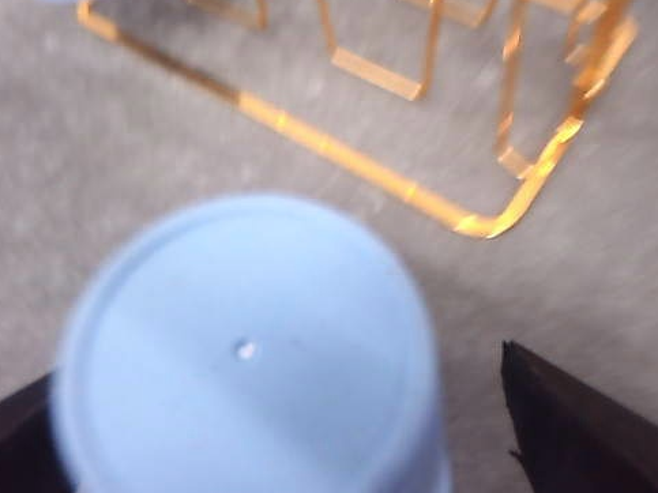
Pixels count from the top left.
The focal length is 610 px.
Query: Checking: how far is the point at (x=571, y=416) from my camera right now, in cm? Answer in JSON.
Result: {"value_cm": 10.0}
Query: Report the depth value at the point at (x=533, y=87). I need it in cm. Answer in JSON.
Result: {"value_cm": 25.3}
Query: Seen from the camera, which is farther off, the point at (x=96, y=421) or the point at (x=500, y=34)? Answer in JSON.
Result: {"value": "point at (x=500, y=34)"}
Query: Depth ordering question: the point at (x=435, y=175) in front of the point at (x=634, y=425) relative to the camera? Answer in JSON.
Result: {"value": false}
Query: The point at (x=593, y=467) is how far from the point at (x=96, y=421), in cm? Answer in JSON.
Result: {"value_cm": 7.4}
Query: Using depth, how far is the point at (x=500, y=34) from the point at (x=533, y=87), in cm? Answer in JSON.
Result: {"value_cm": 3.3}
